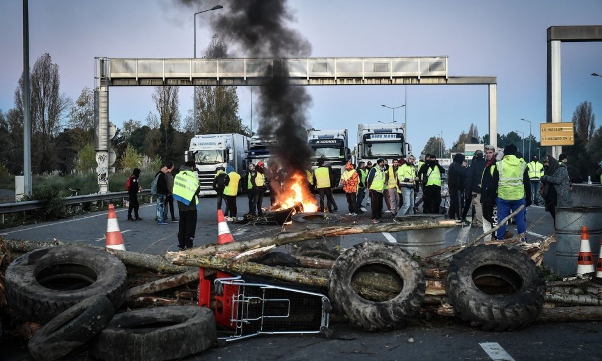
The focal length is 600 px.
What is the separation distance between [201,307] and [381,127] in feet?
87.6

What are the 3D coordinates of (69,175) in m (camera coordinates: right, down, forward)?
(-15.77, -0.33, 40.81)

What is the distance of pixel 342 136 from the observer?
110 ft

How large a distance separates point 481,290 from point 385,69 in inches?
1059

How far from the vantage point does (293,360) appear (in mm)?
4836

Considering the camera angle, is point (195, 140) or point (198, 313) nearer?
point (198, 313)

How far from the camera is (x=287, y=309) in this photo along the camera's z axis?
5684 millimetres

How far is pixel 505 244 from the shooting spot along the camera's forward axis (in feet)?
22.7

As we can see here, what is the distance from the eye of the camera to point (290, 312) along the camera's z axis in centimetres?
572

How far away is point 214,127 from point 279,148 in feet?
97.8

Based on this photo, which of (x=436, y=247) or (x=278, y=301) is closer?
(x=278, y=301)

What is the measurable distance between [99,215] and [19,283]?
16717mm

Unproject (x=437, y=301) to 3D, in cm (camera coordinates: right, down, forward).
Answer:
(133, 118, 584)

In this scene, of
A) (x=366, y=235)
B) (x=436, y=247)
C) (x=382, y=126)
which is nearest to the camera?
(x=436, y=247)

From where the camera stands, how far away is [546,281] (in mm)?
6109

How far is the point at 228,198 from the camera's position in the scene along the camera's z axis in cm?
1894

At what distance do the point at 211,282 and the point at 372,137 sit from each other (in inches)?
1012

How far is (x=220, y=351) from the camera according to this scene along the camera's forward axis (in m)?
5.17

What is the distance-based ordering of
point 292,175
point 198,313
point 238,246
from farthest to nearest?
point 292,175
point 238,246
point 198,313

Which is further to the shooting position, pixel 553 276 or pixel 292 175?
pixel 292 175

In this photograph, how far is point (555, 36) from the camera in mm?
23406

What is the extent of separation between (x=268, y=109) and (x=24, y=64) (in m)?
9.18

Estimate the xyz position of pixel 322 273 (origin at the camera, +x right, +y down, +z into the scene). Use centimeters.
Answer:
(23, 97, 625)
